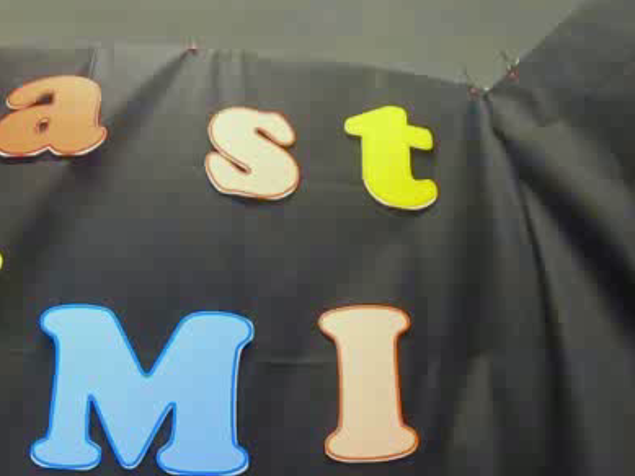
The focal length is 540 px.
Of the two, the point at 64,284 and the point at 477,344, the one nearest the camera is the point at 64,284.
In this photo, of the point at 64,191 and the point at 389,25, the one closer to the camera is the point at 64,191.
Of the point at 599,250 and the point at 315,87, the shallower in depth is the point at 599,250.
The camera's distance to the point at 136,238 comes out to 87.4 centimetres.
